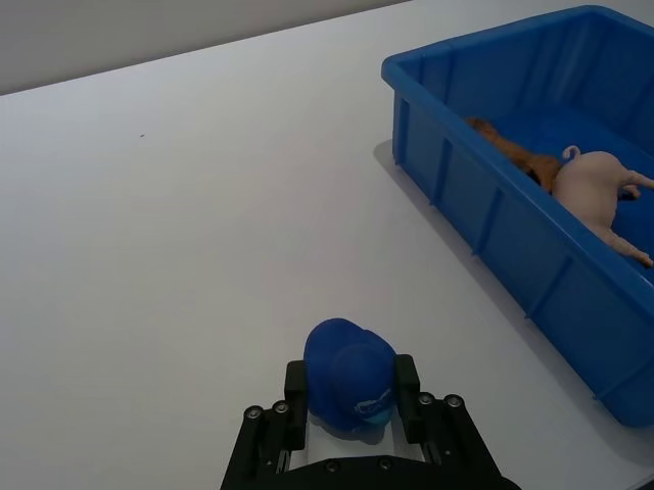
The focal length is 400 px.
[INFO] range to the surface at (62, 271): 234 mm
[INFO] box (x, y): (480, 218)
